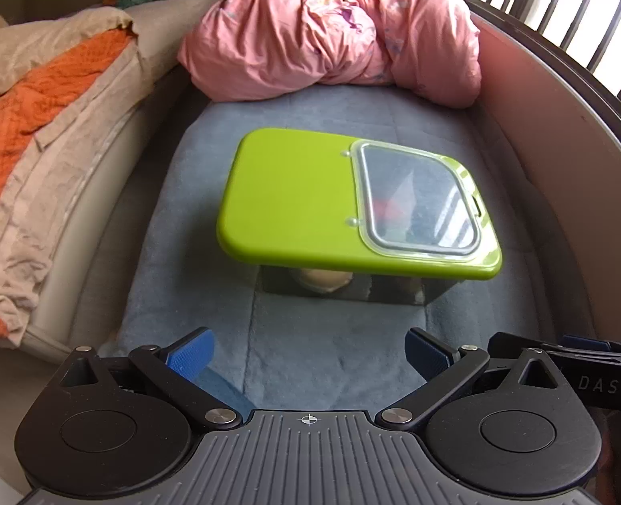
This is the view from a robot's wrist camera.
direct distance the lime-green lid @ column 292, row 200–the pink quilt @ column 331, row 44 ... 47 cm
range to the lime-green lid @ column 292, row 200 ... 35 cm
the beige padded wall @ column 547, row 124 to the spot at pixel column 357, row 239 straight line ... 64 cm
